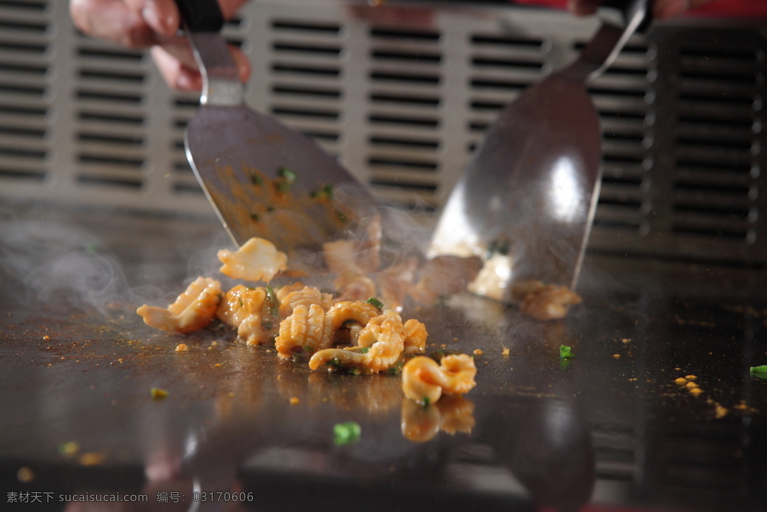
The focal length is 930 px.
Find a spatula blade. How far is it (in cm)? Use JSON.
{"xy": [528, 192], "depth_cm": 44.2}
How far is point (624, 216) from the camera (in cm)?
55.8
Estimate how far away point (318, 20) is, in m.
0.563
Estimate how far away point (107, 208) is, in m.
0.596
